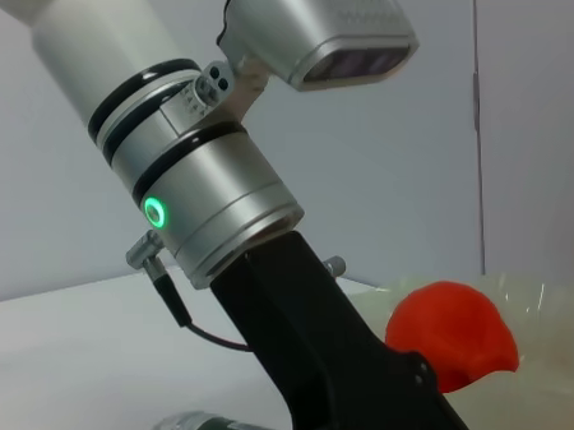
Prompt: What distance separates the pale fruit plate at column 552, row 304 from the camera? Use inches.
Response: Depth: 22.4 in.

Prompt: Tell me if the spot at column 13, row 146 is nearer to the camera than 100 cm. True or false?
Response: true

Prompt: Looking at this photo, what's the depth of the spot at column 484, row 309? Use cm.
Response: Close to 52.2 cm.

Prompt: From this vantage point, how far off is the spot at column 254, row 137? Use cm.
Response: It's 96.8 cm away.

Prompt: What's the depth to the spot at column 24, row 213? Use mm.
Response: The camera is 858 mm from the spot at column 24, row 213.

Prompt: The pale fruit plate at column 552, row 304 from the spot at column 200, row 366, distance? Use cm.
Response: My estimate is 26.7 cm.

